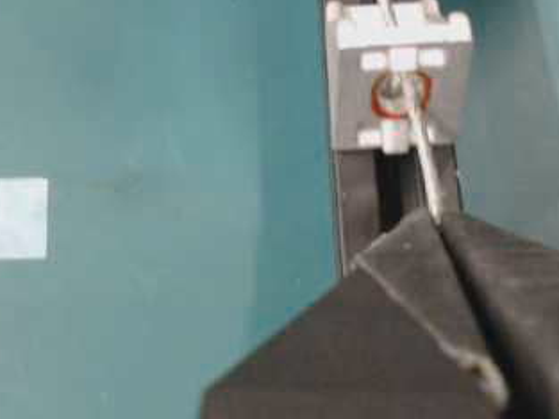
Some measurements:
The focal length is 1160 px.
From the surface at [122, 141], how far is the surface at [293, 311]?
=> ~5.1 centimeters
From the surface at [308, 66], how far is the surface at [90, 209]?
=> ~5.4 centimeters
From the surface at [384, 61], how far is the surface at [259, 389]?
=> ~9.0 centimeters
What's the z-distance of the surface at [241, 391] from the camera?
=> ~8.4 centimeters
